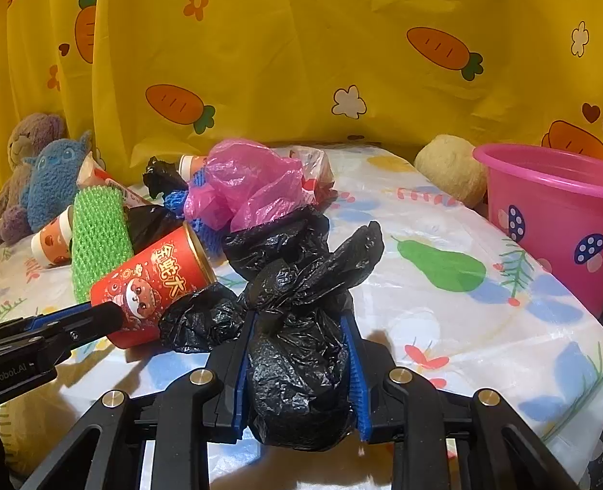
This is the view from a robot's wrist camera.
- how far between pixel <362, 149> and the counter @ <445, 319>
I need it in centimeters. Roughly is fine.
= 40
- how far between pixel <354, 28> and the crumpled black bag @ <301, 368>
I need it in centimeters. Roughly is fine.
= 58
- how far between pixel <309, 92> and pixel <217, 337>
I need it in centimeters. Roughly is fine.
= 46
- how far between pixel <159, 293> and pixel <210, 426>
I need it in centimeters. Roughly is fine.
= 12
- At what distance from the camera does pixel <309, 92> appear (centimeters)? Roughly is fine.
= 47
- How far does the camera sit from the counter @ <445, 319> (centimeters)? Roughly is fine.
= 18
